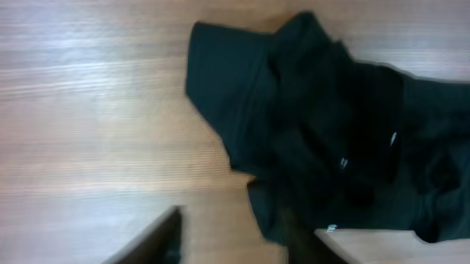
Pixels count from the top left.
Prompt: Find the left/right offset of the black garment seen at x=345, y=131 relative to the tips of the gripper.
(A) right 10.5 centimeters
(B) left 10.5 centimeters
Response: (A) right 10.5 centimeters

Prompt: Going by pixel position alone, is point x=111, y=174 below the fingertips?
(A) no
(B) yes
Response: (A) no

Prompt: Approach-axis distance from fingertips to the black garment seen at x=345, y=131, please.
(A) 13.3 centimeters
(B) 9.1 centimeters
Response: (A) 13.3 centimeters

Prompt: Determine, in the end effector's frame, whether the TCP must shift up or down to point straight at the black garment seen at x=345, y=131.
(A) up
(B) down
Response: (B) down

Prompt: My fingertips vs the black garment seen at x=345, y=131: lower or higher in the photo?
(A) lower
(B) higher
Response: (A) lower

